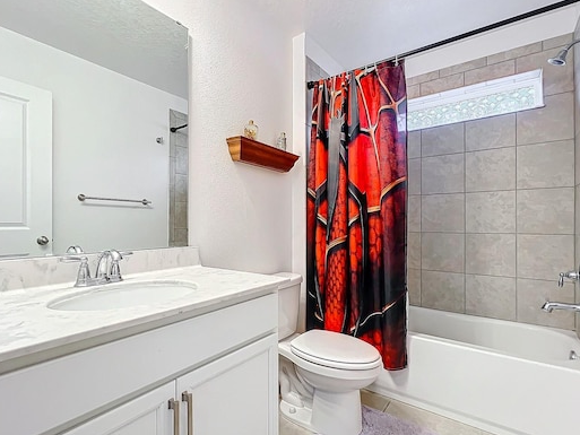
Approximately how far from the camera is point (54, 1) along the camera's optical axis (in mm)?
1039

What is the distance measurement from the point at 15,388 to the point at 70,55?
1.07m

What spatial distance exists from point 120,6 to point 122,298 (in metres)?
1.13

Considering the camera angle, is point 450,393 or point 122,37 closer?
point 122,37

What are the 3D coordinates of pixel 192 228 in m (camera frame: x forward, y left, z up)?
(1.41, 0.46, -0.06)

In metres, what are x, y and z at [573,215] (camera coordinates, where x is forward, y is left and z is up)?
(1.86, -1.69, 0.01)

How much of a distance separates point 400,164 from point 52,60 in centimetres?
157

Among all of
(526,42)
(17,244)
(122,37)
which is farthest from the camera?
(526,42)

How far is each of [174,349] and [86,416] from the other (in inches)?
8.1

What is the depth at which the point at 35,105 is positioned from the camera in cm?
96

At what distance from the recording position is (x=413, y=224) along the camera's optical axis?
2400 millimetres

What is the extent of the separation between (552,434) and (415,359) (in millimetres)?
594

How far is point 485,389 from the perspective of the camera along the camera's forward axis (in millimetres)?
1477

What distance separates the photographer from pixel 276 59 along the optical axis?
2001 mm

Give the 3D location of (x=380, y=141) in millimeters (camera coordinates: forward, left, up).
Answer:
(1738, -506, 424)

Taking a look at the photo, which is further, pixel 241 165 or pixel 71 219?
pixel 241 165

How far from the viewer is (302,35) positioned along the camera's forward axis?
2108mm

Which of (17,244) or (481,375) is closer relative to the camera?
(17,244)

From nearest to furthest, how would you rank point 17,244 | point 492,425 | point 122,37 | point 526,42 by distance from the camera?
point 17,244 → point 122,37 → point 492,425 → point 526,42

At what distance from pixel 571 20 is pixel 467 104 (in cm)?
65

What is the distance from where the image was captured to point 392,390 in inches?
68.2

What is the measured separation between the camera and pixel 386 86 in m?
1.74

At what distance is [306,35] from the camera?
83.7 inches
